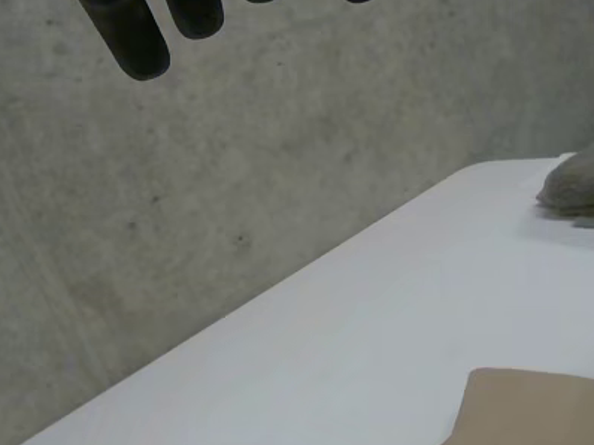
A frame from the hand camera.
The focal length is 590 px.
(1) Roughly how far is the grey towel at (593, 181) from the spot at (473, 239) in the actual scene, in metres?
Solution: roughly 0.150 m
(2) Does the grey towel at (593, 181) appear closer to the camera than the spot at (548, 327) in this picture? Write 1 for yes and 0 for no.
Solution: 0
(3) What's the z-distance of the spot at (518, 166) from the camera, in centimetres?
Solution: 85.7 cm.
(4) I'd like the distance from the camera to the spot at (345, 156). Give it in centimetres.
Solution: 84.1 cm, roughly.
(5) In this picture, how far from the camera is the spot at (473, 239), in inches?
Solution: Somewhere near 26.0 in.
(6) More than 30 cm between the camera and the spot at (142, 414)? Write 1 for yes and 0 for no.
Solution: 1
